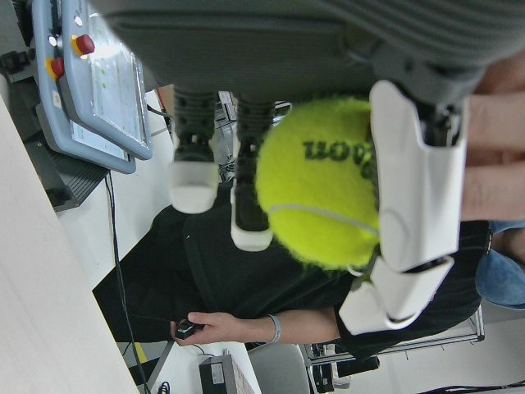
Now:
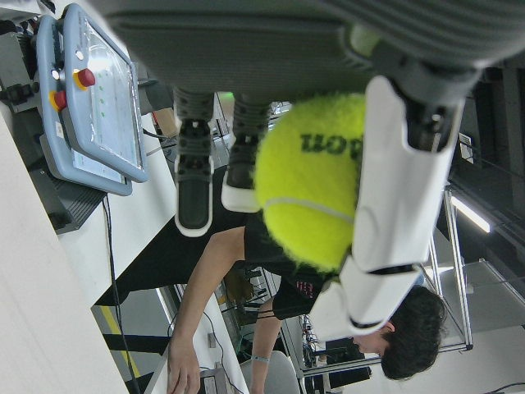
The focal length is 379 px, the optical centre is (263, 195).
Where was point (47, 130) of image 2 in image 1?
[44, 99]
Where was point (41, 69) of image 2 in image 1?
[37, 35]
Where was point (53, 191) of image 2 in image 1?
[51, 165]
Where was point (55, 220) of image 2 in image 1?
[53, 196]
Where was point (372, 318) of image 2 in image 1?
moved
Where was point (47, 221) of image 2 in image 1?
[44, 197]
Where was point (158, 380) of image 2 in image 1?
[164, 366]
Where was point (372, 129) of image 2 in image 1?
moved
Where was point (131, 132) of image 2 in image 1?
[134, 107]
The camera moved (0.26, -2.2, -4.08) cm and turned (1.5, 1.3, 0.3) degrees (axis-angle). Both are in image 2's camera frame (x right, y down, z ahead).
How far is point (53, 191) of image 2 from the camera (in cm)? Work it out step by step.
In image 1: (51, 165)
Lens distortion: small
Corrected for the turn = (51, 165) rotated by (-1.5, -1.3, -0.3) degrees = (40, 176)
Disparity in y = 176 - 191 = -15 px
Pixels from centre = 176 - 195 = -19 px
Depth = (focal length × move down - pixels from centre × move ahead) / disparity = (379 × (-2.2) - (-19) × (-4.08)) / (-15) = (-833.8 - 77.52) / (-15) = -911.32 / (-15) = 60.8 cm
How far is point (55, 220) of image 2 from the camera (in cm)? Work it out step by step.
In image 1: (53, 196)
Lens distortion: small
Corrected for the turn = (53, 196) rotated by (-1.5, -1.3, -0.3) degrees = (42, 207)
Disparity in x = 42 - 55 = -13 px
Pixels from centre = 42 - 263 = -221 px
Depth = (focal length × move right - pixels from centre × move ahead) / disparity = (379 × 0.26 - (-221) × (-4.08)) / (-13) = (98.54 - 901.68) / (-13) = -803.14 / (-13) = 61.8 cm
